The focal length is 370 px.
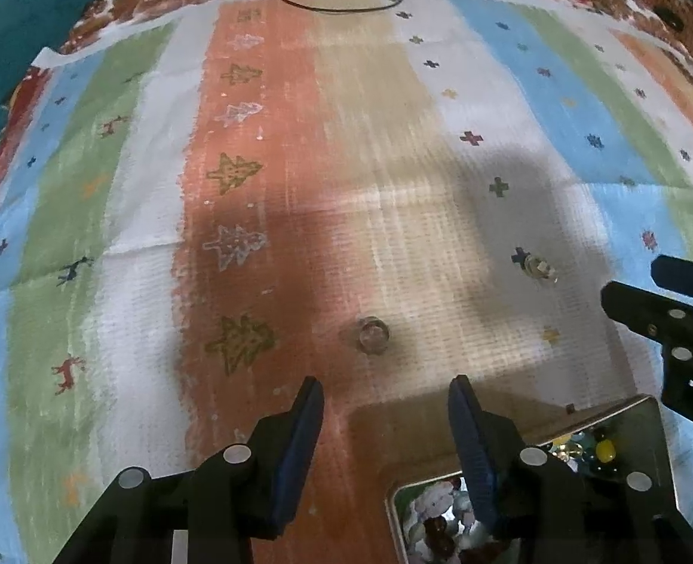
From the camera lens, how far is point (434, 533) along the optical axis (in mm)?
157

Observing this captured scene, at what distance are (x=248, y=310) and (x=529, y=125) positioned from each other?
0.928ft

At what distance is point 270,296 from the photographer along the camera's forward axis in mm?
218

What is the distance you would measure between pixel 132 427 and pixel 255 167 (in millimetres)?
197

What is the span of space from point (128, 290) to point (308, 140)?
17.3cm

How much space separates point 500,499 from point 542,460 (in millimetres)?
14

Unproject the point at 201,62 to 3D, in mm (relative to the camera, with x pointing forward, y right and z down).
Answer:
(324, -163, -236)

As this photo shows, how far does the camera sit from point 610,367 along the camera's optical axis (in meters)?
0.20

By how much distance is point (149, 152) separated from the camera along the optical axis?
0.27 m

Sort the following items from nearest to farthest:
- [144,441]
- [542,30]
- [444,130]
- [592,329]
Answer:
[144,441]
[592,329]
[444,130]
[542,30]

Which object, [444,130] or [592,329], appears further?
[444,130]

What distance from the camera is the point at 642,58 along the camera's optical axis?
39.5cm

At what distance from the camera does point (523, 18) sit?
395mm

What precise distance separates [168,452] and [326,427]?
95 mm

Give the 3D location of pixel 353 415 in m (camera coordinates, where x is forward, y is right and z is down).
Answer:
(0.190, 0.003, 0.072)

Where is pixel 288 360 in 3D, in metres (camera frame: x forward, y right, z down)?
(0.201, -0.033, 0.044)

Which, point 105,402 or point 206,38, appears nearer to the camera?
point 105,402

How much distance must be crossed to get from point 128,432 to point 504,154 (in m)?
0.34

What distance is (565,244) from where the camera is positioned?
233mm

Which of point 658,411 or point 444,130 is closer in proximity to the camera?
point 658,411

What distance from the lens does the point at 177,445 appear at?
17.7 cm

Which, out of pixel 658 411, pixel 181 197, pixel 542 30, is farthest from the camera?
pixel 542 30

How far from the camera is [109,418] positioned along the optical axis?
0.602ft
